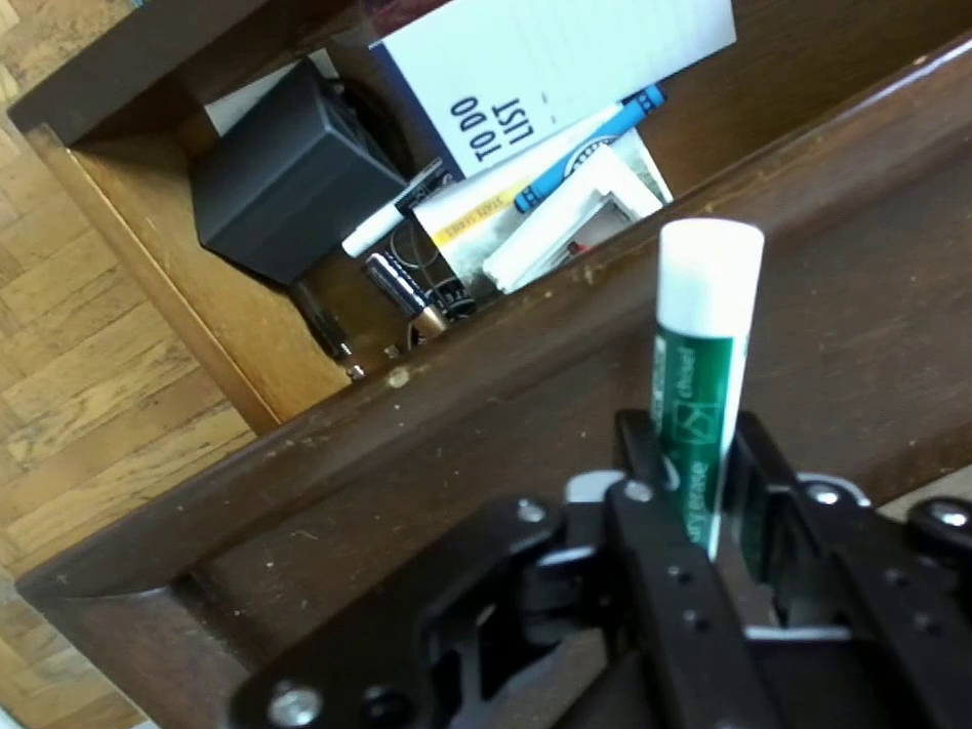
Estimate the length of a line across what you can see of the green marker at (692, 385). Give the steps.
Real size ≈ 1.7 cm
Edges: (652, 379), (740, 392)
Size in pixels = √((740 - 652)² + (392 - 379)²) = 89 px
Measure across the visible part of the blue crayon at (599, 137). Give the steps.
Real size ≈ 7.3 cm
Edges: (515, 208), (658, 89)
Size in pixels = √((658 - 515)² + (208 - 89)²) = 186 px
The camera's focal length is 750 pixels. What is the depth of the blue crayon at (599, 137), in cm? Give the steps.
Distance from the camera = focal length × real size / size in pixels = 750 × 7.3 / 186 = 29.4 cm
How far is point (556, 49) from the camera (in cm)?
27.7
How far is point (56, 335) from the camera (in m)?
1.00
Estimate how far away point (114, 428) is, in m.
1.06
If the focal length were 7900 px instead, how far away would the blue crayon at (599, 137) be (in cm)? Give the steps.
Distance from the camera = focal length × real size / size in pixels = 7900 × 7.3 / 186 = 310.1 cm
